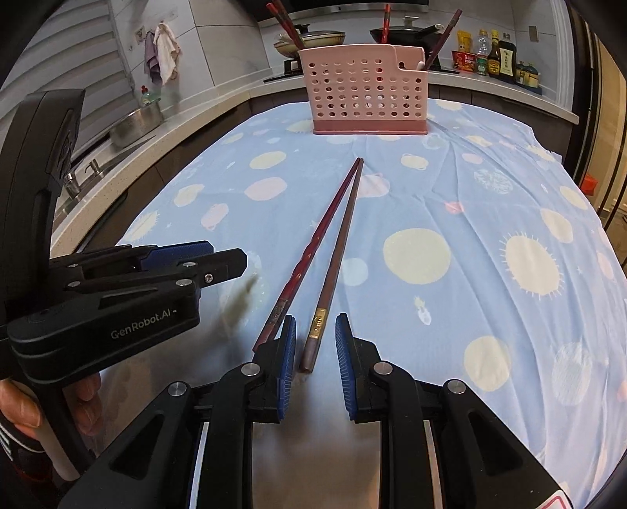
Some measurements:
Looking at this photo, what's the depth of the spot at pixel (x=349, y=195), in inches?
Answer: 8.8 in
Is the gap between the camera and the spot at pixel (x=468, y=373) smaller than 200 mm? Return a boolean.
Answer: true
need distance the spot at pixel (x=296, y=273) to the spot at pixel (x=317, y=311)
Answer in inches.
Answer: 1.4 in
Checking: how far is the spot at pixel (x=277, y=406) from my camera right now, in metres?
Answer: 0.066 m
